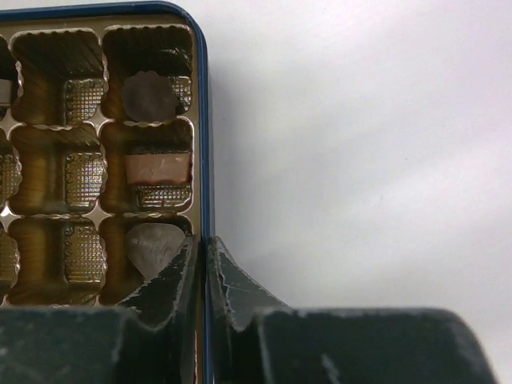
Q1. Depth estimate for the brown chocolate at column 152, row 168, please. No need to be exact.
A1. 7 in

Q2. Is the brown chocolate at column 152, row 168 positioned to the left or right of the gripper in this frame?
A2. left

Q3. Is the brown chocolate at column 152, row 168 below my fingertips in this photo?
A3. no

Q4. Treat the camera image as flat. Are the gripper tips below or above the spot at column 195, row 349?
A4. above

